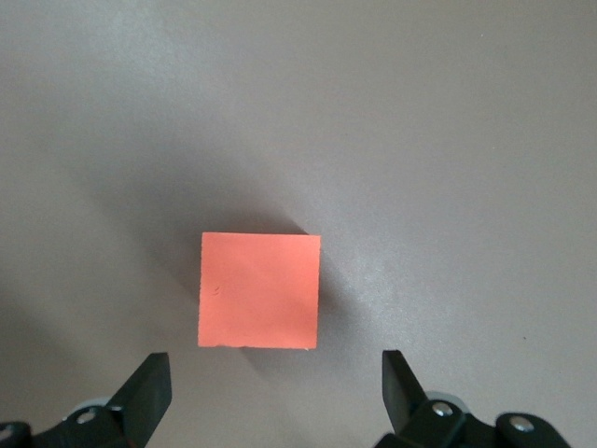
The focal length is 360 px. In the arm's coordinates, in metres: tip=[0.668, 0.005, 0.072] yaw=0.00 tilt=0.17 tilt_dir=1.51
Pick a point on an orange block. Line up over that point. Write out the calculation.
Orange block: at (260, 290)
Going straight down, the gripper lands at: (278, 344)
Error right in the image ≈ -0.009 m
Error up in the image ≈ 0.028 m
Image right, in the arm's axes = (cos(yaw), sin(yaw)) = (cos(0.00), sin(0.00)) = (1.000, 0.000)
Image up, in the arm's axes = (-sin(yaw), cos(yaw)) = (0.000, 1.000)
Move = error right · image right + error up · image up = -0.009 · (1.000, 0.000) + 0.028 · (0.000, 1.000) = (-0.009, 0.028) m
Target = tip + move = (0.668, 0.005) + (-0.009, 0.028) = (0.659, 0.033) m
Length of the move = √((-0.009)² + 0.028²) = 0.029 m
Lined up to begin with (within 0.02 m)? 0.029 ≥ 0.02, so no
